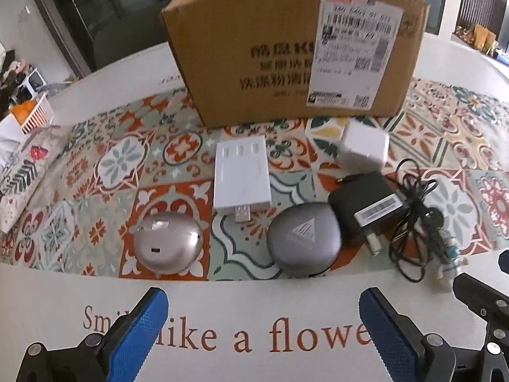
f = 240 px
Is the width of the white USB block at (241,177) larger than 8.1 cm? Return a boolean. false
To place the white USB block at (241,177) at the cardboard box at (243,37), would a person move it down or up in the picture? up
